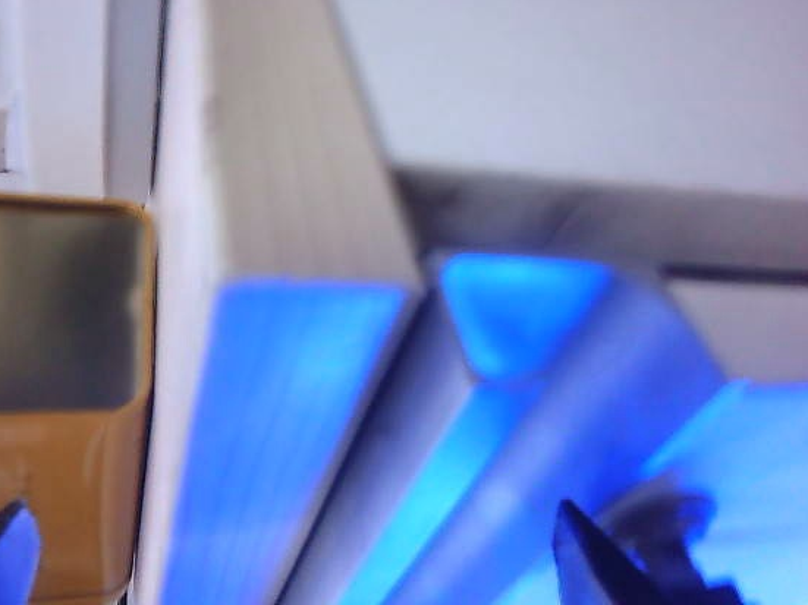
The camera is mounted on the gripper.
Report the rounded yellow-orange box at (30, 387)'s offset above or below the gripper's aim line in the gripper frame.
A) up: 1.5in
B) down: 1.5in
B) down: 1.5in
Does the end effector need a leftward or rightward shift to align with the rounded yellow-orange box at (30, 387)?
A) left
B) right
A) left
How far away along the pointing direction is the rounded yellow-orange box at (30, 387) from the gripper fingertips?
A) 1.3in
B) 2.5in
B) 2.5in
